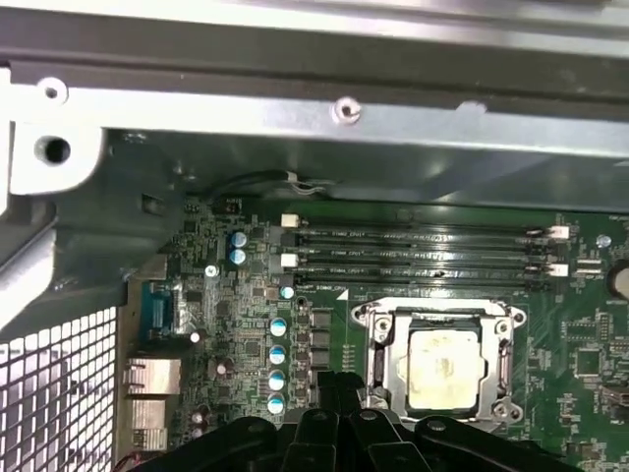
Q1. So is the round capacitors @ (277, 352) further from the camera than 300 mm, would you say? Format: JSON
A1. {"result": false}

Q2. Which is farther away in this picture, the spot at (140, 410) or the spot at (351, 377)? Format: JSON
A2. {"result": "spot at (140, 410)"}

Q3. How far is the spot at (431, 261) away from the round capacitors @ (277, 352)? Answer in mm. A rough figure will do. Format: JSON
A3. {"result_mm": 99}

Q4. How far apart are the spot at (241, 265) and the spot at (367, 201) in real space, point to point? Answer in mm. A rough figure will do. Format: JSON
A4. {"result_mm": 77}

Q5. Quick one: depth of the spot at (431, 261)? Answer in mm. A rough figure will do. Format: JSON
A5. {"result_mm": 221}

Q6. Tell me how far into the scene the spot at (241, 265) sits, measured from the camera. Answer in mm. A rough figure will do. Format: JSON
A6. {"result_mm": 215}

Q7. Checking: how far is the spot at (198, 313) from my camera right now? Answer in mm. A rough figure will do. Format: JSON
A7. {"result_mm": 212}

